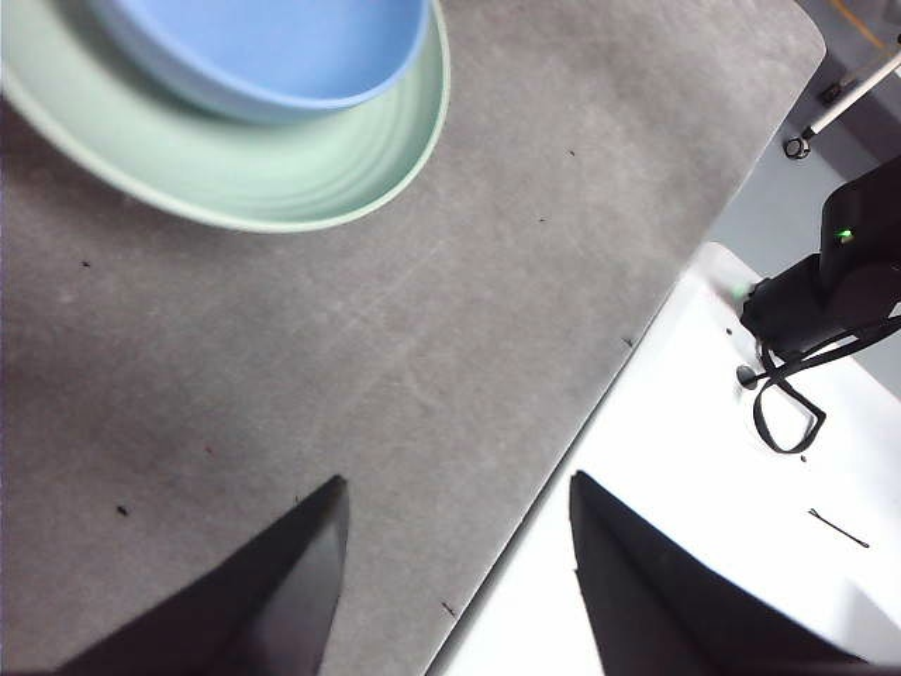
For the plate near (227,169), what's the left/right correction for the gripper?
Left by 11.3cm.
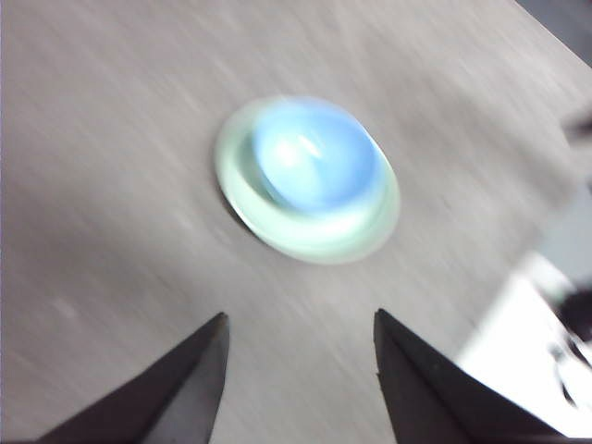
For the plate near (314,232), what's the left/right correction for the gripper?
Right by 1.2cm.
